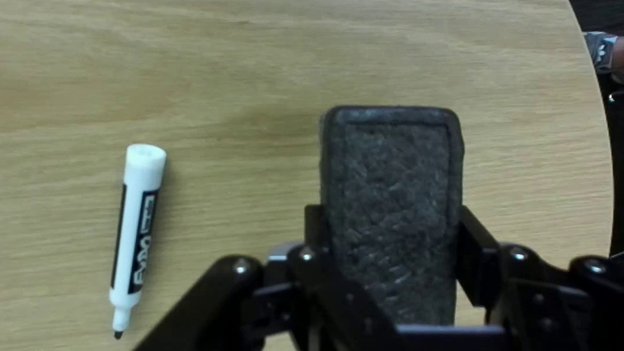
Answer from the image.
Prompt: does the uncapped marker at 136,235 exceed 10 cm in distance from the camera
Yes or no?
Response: yes

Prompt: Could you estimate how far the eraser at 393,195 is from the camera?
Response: approx. 15.1 cm

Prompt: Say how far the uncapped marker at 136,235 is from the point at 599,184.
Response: approx. 29.8 cm

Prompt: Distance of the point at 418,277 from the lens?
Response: approx. 15.2 cm

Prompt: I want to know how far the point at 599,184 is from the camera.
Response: approx. 29.6 cm

